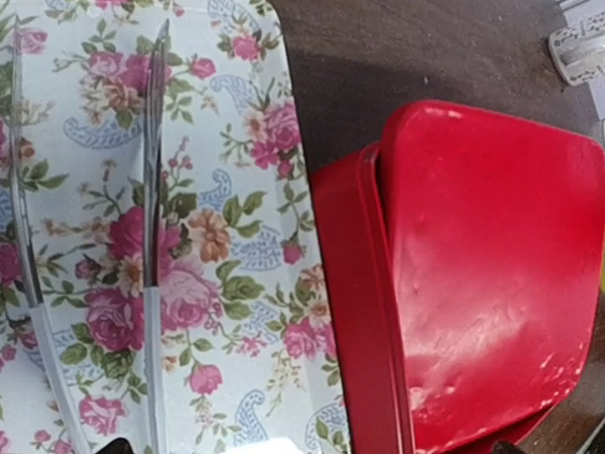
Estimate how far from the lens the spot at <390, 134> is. about 172 millimeters
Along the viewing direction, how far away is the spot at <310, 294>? about 206 millimeters
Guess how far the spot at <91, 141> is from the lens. about 167 millimeters
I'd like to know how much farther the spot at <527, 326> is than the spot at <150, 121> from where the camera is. about 40 millimeters
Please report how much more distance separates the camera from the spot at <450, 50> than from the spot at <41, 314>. about 207 millimeters
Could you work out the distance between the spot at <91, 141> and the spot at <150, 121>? about 28 millimeters
